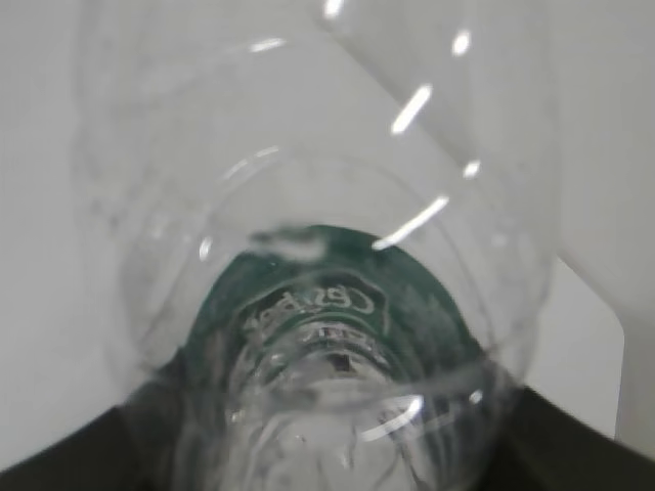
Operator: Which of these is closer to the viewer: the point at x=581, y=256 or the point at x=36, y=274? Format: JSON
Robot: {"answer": "point at x=36, y=274"}
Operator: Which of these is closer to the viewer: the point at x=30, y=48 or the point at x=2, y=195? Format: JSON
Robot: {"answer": "point at x=2, y=195"}
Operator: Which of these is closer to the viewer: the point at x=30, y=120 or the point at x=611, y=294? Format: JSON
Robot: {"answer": "point at x=30, y=120"}
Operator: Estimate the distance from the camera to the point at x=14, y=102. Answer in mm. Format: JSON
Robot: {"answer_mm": 311}
